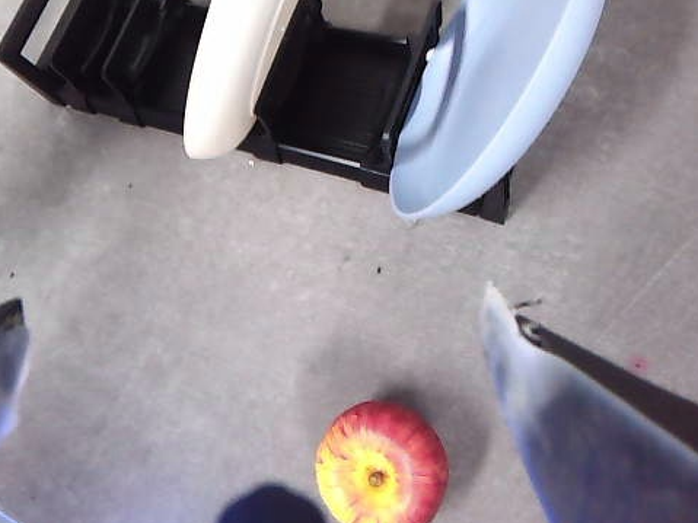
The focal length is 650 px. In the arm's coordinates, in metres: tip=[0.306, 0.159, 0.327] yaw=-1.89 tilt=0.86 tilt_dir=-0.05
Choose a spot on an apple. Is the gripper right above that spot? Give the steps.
Apple: at (381, 468)
Going straight down, the gripper lands at: (394, 438)
Gap right in the picture ≈ -0.008 m
Gap up in the picture ≈ -0.014 m
Picture right, in the arm's axes = (cos(yaw), sin(yaw)) = (cos(-1.89), sin(-1.89)) = (-0.314, -0.949)
Picture up, in the arm's axes = (-sin(yaw), cos(yaw)) = (0.949, -0.314)
Move = gap right · picture right + gap up · picture up = -0.008 · (-0.314, -0.949) + (-0.014) · (0.949, -0.314) = (-0.011, 0.012) m
New position = tip + move = (0.306, 0.159) + (-0.011, 0.012) = (0.295, 0.171) m
Distance to move = √((-0.011)² + 0.012²) = 0.016 m
Lined up (within 0.02 m)? 0.016 < 0.02, so yes
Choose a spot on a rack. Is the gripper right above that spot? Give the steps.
Rack: at (331, 99)
Going straight down, the gripper lands at: (394, 438)
Gap right in the picture ≈ -0.031 m
Gap up in the picture ≈ 0.245 m
Picture right, in the arm's axes = (cos(yaw), sin(yaw)) = (cos(-1.89), sin(-1.89)) = (-0.314, -0.949)
Picture up, in the arm's axes = (-sin(yaw), cos(yaw)) = (0.949, -0.314)
Move = gap right · picture right + gap up · picture up = -0.031 · (-0.314, -0.949) + 0.245 · (0.949, -0.314) = (0.242, -0.048) m
New position = tip + move = (0.306, 0.159) + (0.242, -0.048) = (0.548, 0.111) m
Distance to move = √(0.242² + (-0.048)²) = 0.247 m
Lined up (within 0.02 m)? 0.247 ≥ 0.02, so no
